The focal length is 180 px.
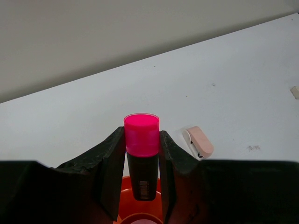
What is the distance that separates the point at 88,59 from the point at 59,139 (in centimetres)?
18.3

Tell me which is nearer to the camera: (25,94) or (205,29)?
(25,94)

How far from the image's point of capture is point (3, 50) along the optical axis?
0.298m

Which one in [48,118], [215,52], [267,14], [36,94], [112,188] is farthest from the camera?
[267,14]

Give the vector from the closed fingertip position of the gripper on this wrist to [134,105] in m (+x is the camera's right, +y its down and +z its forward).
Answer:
(-0.025, -0.034, 0.243)

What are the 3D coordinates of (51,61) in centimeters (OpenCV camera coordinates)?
(-19.3, -10.3, 36.0)

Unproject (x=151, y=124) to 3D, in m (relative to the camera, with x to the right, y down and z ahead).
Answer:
(0.002, 0.008, 0.134)

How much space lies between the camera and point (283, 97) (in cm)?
44.4

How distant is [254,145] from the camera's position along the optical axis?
0.369m

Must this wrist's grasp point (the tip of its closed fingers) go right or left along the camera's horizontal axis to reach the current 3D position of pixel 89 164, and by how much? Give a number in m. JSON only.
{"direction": "left", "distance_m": 0.020}

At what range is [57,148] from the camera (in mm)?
328

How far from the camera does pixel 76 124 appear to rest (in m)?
0.357

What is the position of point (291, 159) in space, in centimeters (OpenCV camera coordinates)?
(28.1, 9.2, 35.9)

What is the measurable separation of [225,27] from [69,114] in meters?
0.504

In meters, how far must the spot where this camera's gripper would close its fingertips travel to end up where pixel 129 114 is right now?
0.233

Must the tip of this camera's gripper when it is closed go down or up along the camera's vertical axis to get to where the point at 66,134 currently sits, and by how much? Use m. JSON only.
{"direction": "down", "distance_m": 0.023}

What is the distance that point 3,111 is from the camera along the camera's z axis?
356 millimetres

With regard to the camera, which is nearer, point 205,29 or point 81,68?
point 81,68

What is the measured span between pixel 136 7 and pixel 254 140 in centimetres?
35.7

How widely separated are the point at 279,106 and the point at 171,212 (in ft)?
1.538

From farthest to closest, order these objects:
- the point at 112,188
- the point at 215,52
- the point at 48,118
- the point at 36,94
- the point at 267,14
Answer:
1. the point at 267,14
2. the point at 215,52
3. the point at 36,94
4. the point at 48,118
5. the point at 112,188

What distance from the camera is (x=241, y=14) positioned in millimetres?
533

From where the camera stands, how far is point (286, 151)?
0.368 m

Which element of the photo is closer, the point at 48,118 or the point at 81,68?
the point at 48,118

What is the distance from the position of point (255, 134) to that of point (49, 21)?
0.441m

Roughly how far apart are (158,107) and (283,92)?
1.063 ft

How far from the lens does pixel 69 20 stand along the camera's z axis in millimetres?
312
